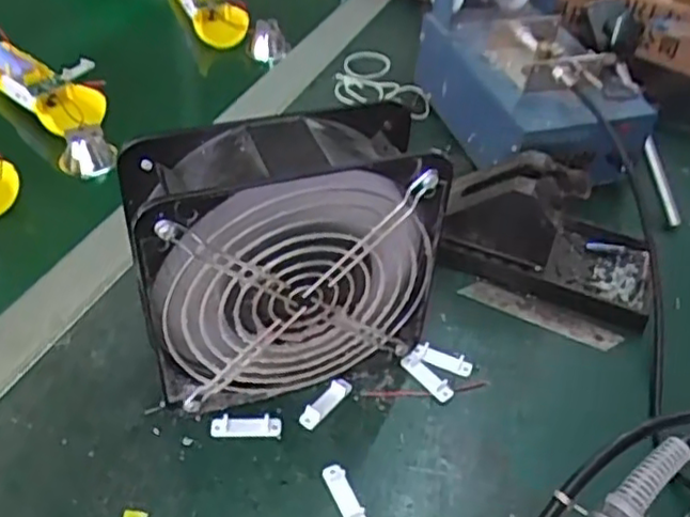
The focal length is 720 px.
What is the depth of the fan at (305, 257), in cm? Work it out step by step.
Endpoints: (129, 240), (453, 175)
Real size ≈ 17.4 cm
Size in pixels = √((453 − 129)² + (240 − 175)²) = 330 px
Depth = focal length × real size / size in pixels = 720 × 17.4 / 330 = 38.0 cm
